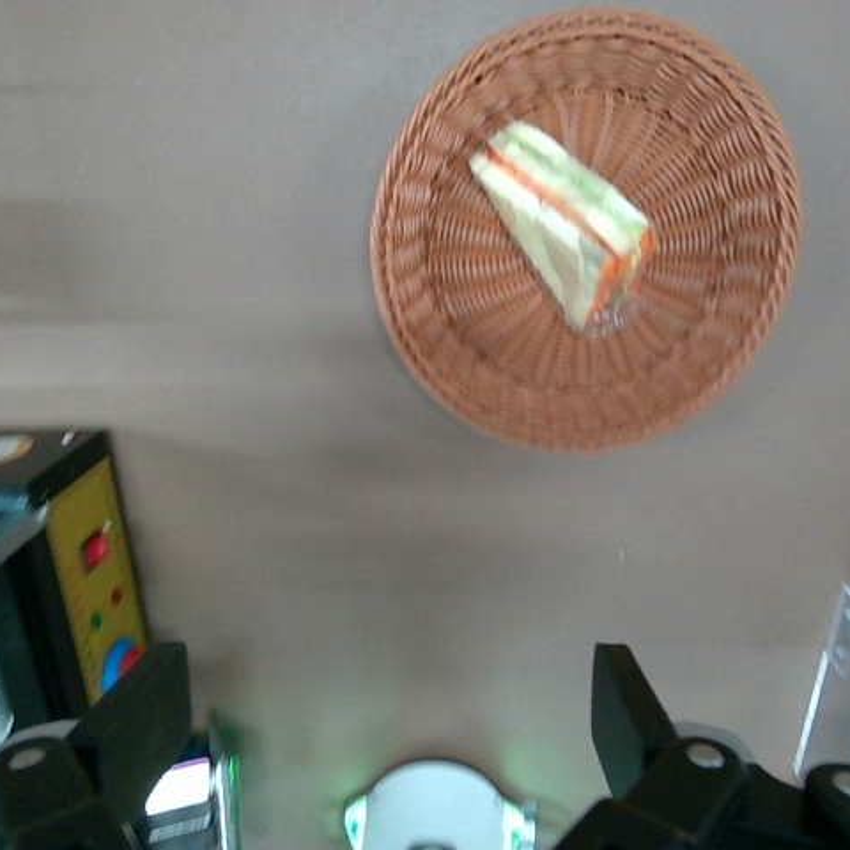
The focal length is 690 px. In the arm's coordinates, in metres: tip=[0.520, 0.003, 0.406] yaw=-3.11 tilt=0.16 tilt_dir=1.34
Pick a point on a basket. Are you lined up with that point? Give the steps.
Basket: pixel (463, 337)
Spot straight below the gripper: (448, 346)
Gap right in the image: about 0.011 m
Gap up in the image: about 0.005 m
Image right, in the arm's axes = (cos(yaw), sin(yaw)) = (cos(-3.11), sin(-3.11)) = (-1.000, -0.032)
Image up, in the arm's axes = (-sin(yaw), cos(yaw)) = (0.032, -1.000)
Move = gap right * image right + gap up * image up = 0.011 * (-1.000, -0.032) + 0.005 * (0.032, -1.000) = (-0.011, -0.005) m
Goal = tip + move = (0.520, 0.003) + (-0.011, -0.005) = (0.509, -0.002) m
Length of the move = sqrt((-0.011)^2 + (-0.005)^2) = 0.012 m
Lined up (within 0.02 m)? 0.012 < 0.02, so yes
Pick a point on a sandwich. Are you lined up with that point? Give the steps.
Sandwich: pixel (562, 222)
Spot straight below the gripper: (448, 346)
Gap right in the image: about 0.073 m
Gap up in the image: about 0.092 m
Image right, in the arm's axes = (cos(yaw), sin(yaw)) = (cos(-3.11), sin(-3.11)) = (-1.000, -0.032)
Image up, in the arm's axes = (-sin(yaw), cos(yaw)) = (0.032, -1.000)
Move = gap right * image right + gap up * image up = 0.073 * (-1.000, -0.032) + 0.092 * (0.032, -1.000) = (-0.070, -0.094) m
Goal = tip + move = (0.520, 0.003) + (-0.070, -0.094) = (0.450, -0.091) m
Length of the move = sqrt((-0.070)^2 + (-0.094)^2) = 0.117 m
Lined up (within 0.02 m)? 0.117 >= 0.02, so no
